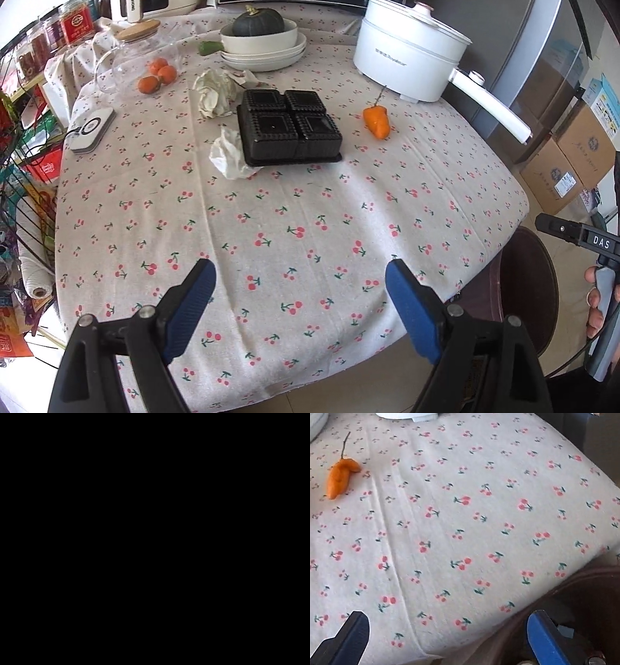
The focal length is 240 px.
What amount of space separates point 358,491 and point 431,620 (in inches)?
7.92

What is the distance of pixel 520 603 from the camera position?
0.20 metres

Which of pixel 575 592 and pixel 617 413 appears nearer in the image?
pixel 575 592

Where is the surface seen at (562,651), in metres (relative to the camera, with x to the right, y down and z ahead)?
(0.038, 0.042, 0.079)

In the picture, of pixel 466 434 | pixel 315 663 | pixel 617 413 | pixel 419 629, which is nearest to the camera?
pixel 315 663

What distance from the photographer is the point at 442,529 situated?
0.792 ft

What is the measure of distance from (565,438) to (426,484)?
20.3cm

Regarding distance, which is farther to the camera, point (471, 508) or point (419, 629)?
point (471, 508)

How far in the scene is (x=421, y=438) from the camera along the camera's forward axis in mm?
333

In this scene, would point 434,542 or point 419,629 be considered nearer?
point 419,629

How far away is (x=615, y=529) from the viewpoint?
0.21m

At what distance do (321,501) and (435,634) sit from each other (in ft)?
0.82

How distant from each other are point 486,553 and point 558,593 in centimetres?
8.7

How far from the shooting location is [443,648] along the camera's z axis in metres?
0.20

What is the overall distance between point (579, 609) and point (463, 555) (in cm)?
19.6

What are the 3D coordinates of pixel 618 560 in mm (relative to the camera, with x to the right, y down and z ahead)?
(179, 23, 241)

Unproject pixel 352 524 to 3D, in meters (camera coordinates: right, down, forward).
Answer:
(-0.133, -0.018, 0.267)

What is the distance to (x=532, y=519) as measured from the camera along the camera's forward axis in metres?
0.23

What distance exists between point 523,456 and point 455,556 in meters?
0.15

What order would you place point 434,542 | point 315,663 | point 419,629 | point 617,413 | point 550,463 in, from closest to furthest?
point 315,663 < point 419,629 < point 434,542 < point 550,463 < point 617,413

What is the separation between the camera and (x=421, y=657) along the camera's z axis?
197 mm

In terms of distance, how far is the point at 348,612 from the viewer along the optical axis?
0.21 meters

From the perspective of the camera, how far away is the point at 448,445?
1.030 feet
